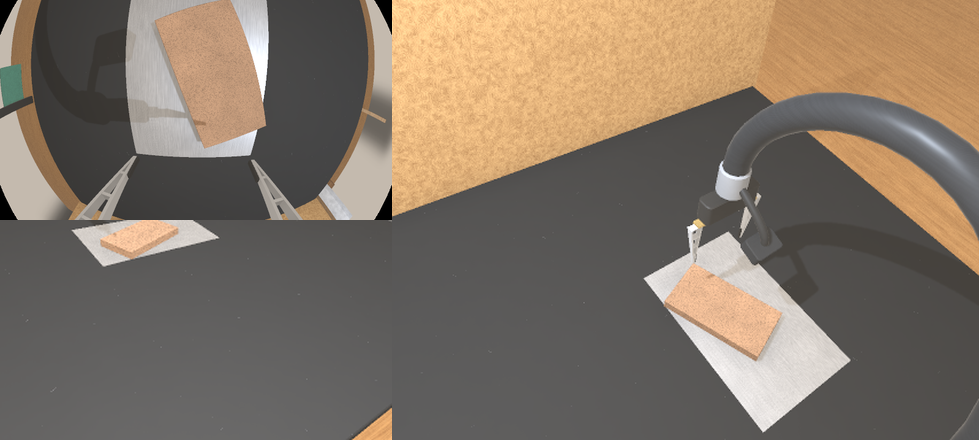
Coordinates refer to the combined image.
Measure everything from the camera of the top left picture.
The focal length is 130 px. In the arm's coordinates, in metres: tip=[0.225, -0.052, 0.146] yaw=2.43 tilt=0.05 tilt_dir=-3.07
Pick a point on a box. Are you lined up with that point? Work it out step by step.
Box: pixel (214, 70)
Spot straight below the gripper: (192, 121)
Gap right in the picture ~ 0.024 m
Gap up in the picture ~ 0.078 m
Picture right, in the arm's axes = (cos(yaw), sin(yaw)) = (cos(2.43), sin(2.43)) = (-0.757, 0.653)
Picture up, in the arm's axes = (-sin(yaw), cos(yaw)) = (-0.653, -0.757)
Move = gap right * picture right + gap up * picture up = 0.024 * (-0.757, 0.653) + 0.078 * (-0.653, -0.757) = (-0.069, -0.043) m
Target = tip + move = (0.225, -0.052) + (-0.069, -0.043) = (0.156, -0.095) m
Length of the move = sqrt((-0.069)**2 + (-0.043)**2) = 0.081 m
Lined up (within 0.02 m)? 0.081 >= 0.02, so no
